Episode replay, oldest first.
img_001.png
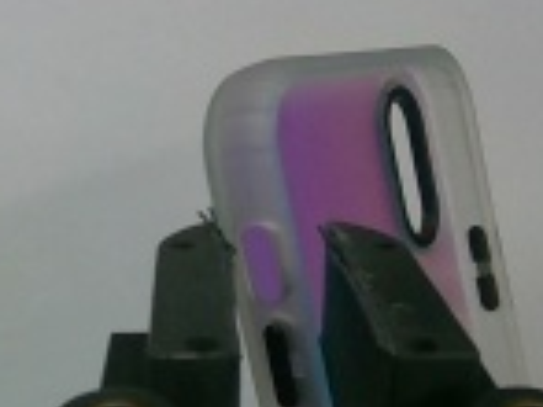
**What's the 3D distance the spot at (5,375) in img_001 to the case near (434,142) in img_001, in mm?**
146

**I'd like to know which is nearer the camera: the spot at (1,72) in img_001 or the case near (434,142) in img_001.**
case near (434,142) in img_001

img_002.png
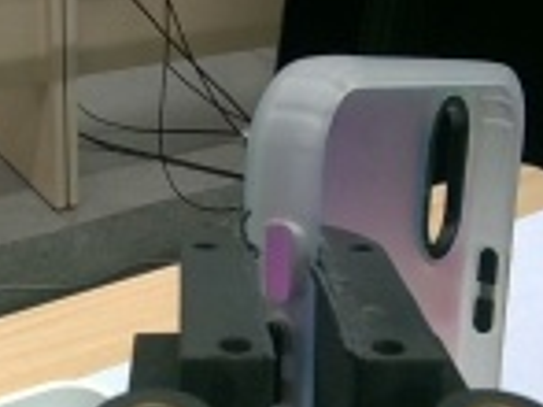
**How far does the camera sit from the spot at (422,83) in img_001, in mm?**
146

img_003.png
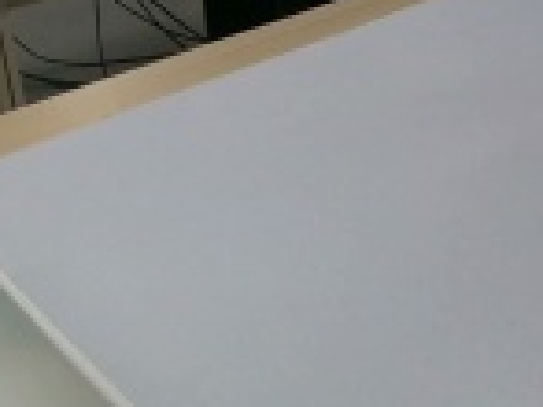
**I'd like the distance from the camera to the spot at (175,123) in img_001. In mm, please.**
316

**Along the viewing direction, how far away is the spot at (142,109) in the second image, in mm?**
2034

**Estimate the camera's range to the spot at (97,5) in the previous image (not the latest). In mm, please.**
1650

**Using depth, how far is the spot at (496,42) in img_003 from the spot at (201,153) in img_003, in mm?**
184

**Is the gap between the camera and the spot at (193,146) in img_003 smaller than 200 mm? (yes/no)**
No

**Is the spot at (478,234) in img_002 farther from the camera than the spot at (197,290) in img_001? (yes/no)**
Yes

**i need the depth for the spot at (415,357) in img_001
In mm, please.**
78

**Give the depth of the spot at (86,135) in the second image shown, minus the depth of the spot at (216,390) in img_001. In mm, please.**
1976

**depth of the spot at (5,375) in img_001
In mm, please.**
227

